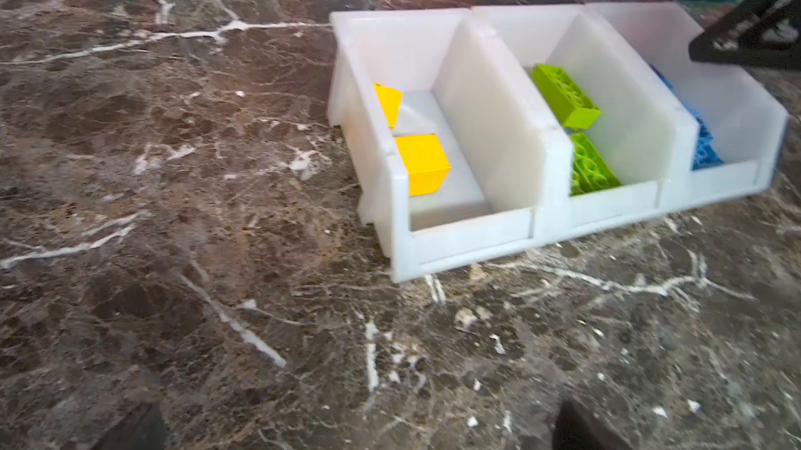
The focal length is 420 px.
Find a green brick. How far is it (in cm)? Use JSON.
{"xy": [569, 102], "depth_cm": 35.2}
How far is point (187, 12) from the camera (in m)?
0.397
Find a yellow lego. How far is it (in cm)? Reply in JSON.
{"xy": [421, 150], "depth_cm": 31.1}
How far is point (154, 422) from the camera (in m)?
0.091
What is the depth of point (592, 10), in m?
0.375
